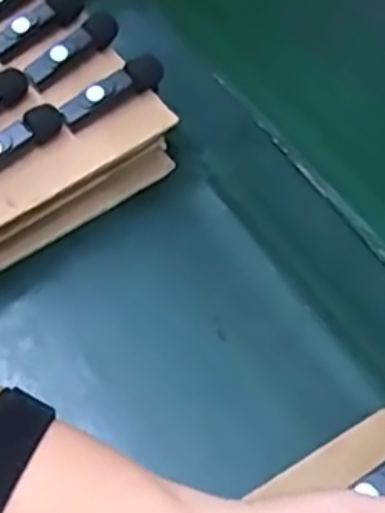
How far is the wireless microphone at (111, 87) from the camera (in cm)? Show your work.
Opposite edges: (62, 115), (162, 66)
Real size across the view ≈ 6.3 cm
Size in pixels = √((162 − 62)² + (115 − 66)²) = 111 px
Focal length ≈ 800 px
Depth = focal length × real size / size in pixels = 800 × 6.3 / 111 = 45.4 cm
